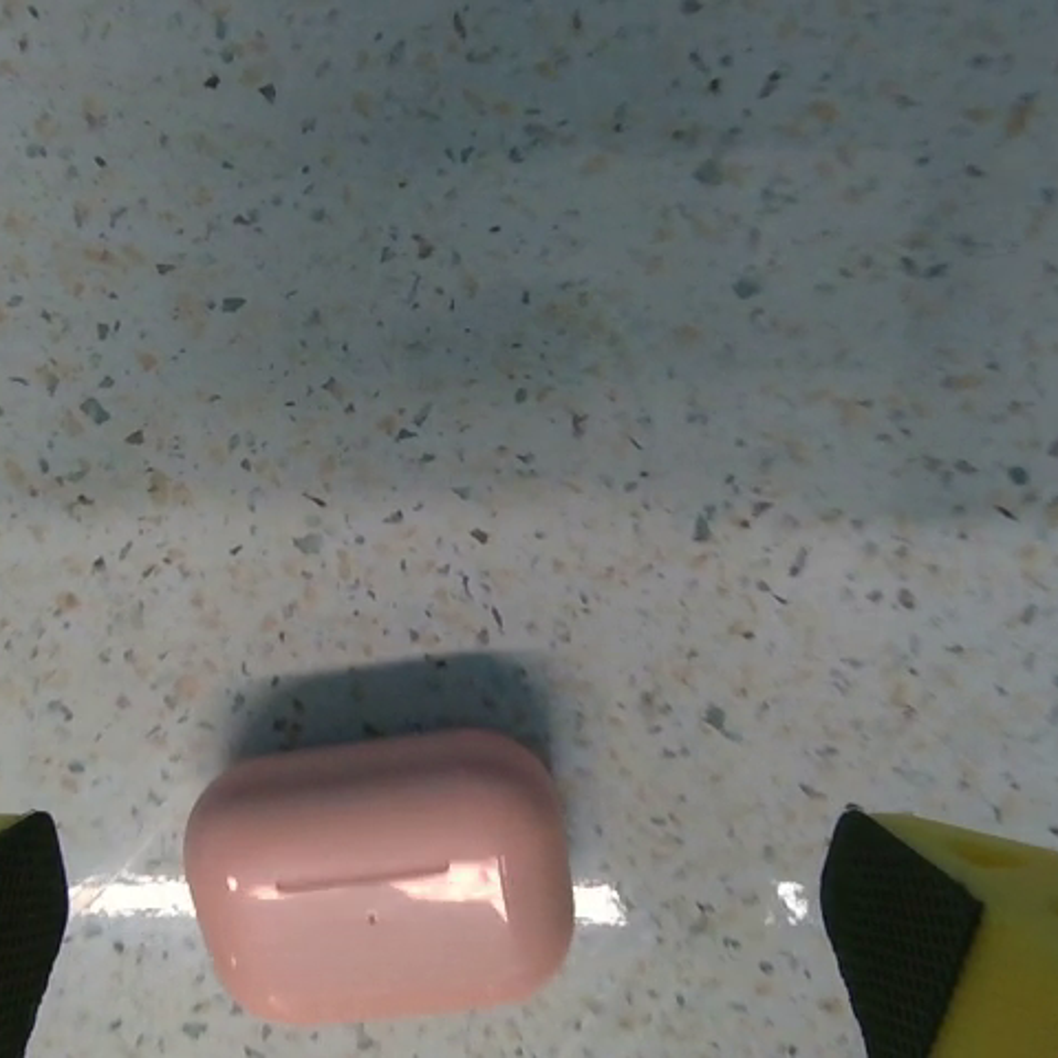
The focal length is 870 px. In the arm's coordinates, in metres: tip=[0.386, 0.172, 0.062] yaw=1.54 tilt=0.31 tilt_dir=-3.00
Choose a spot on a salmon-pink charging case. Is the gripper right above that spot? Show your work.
Salmon-pink charging case: pixel (378, 880)
Spot straight below the gripper: (453, 727)
Gap right in the image ≈ -0.011 m
Gap up in the image ≈ -0.020 m
Image right, in the arm's axes = (cos(yaw), sin(yaw)) = (cos(1.54), sin(1.54)) = (0.031, 1.000)
Image up, in the arm's axes = (-sin(yaw), cos(yaw)) = (-1.000, 0.031)
Move = gap right · image right + gap up · image up = -0.011 · (0.031, 1.000) + (-0.020) · (-1.000, 0.031) = (0.020, -0.012) m
New position = tip + move = (0.386, 0.172) + (0.020, -0.012) = (0.406, 0.160) m
Distance to move = √(0.020² + (-0.012)²) = 0.023 m
Lined up (within 0.02 m)? 0.023 ≥ 0.02, so no
